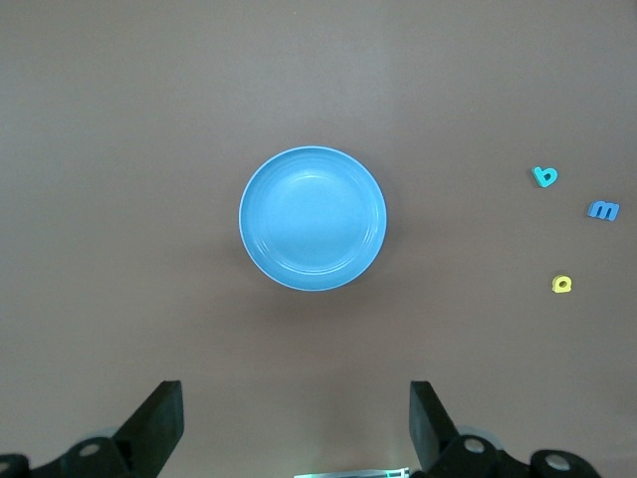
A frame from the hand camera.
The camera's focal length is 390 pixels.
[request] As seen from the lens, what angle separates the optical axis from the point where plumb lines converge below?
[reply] ~13 degrees.
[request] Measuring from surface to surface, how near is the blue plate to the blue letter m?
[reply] ~11 inches.
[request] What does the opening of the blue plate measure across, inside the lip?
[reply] ~7 inches.
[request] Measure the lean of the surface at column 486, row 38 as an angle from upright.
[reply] ~90 degrees.
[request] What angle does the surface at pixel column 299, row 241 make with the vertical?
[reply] ~88 degrees.
